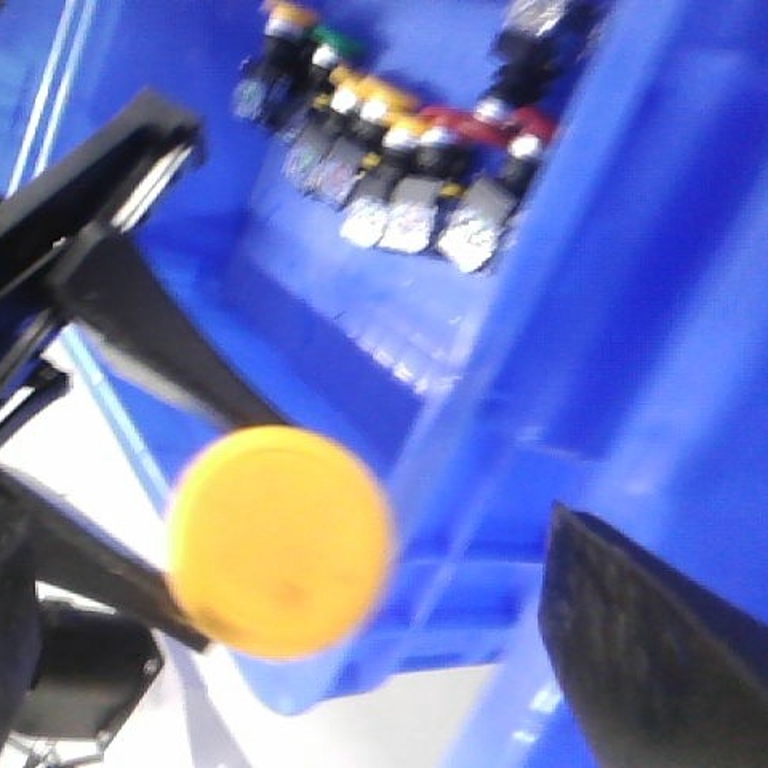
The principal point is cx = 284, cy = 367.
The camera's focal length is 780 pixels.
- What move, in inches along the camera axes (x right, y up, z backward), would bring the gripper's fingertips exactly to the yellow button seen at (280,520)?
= (0.0, 0.4, 0.1)
